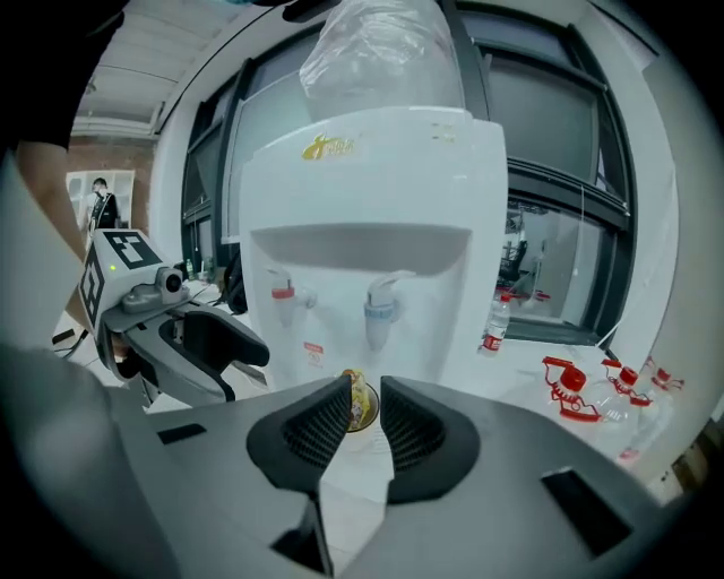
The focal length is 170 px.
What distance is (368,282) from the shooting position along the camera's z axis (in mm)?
199

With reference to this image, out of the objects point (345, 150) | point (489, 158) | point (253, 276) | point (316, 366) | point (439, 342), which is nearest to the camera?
point (489, 158)

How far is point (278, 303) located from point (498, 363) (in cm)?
70.7

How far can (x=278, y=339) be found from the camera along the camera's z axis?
26.1cm

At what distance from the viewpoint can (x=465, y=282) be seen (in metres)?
0.14

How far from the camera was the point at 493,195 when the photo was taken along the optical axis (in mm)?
107

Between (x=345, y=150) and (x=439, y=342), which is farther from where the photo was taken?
(x=439, y=342)

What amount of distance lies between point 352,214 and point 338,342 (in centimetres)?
17.0

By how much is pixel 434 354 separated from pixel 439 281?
0.09 metres

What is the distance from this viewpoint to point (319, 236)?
7.93 inches

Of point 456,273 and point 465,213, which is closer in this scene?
point 465,213

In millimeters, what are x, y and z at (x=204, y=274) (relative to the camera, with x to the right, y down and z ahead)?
(-1602, -142, 1355)

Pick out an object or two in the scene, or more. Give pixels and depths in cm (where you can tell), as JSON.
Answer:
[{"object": "yellow packet", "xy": [358, 385]}, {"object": "cup", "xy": [363, 406]}, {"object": "red tap", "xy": [283, 295], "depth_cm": 17.9}, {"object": "blue tap", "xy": [377, 304], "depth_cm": 14.1}]

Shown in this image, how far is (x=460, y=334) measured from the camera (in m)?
0.15

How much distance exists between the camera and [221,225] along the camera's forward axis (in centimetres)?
115.0

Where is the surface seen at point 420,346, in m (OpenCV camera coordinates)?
(0.068, 0.069, 0.192)

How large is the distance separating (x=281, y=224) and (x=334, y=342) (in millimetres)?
171

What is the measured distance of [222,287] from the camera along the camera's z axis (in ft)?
3.65
